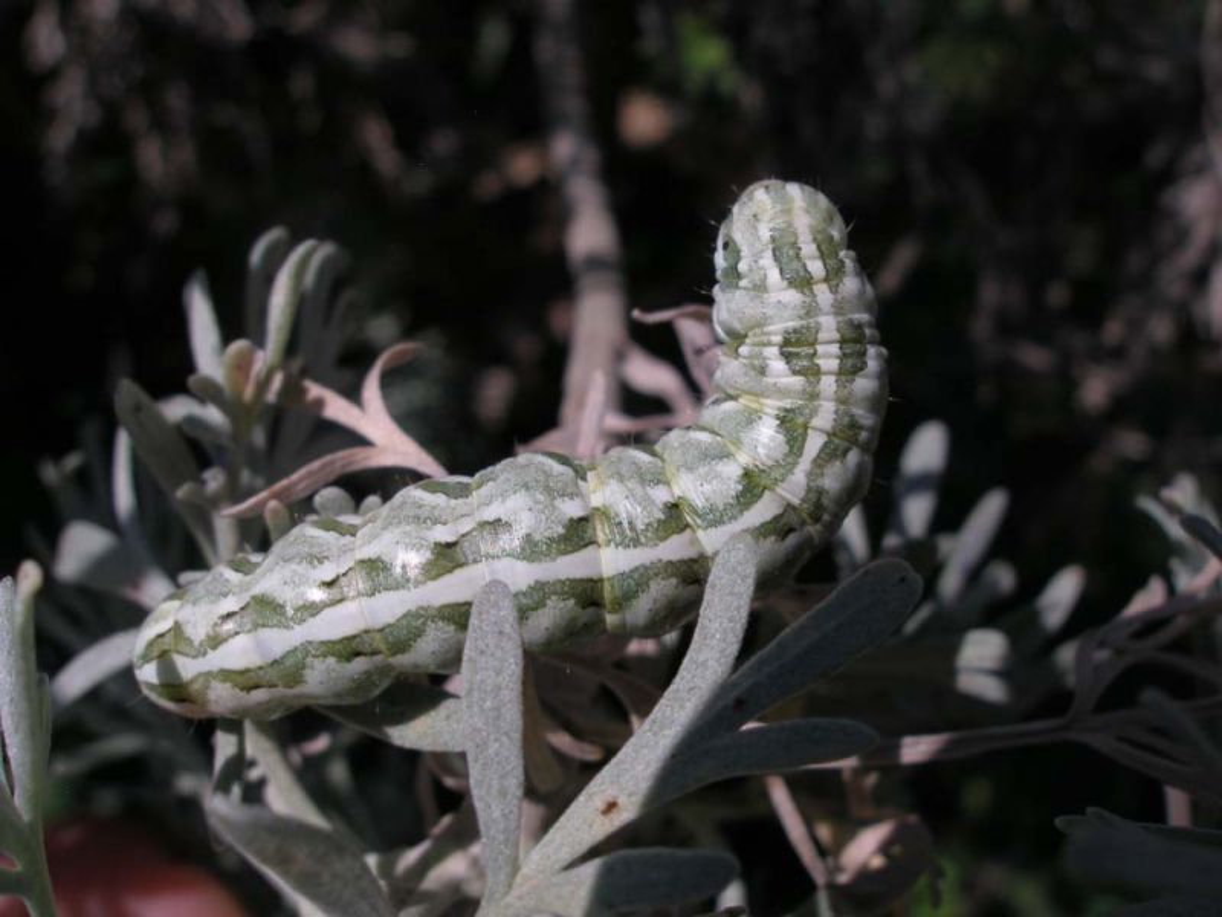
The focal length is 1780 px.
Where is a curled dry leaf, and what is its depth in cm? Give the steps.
Location: (353, 421)
Edge pixels: (228, 515), (417, 349)
Apparent span = sqrt((417 - 228)**2 + (515 - 349)**2) = 252 px
Real span ~ 1.1 cm
Depth = focal length * real span / apparent span = 1780 * 1.1 / 252 = 7.8 cm
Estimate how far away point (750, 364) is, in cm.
7.6
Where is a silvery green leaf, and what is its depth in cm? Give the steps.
Location: (663, 722)
Edge pixels: (535, 878), (755, 547)
Apparent span = sqrt((755 - 535)**2 + (878 - 547)**2) = 397 px
Real span ~ 1.4 cm
Depth = focal length * real span / apparent span = 1780 * 1.4 / 397 = 6.3 cm
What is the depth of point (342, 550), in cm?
7.1
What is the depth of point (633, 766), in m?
0.062
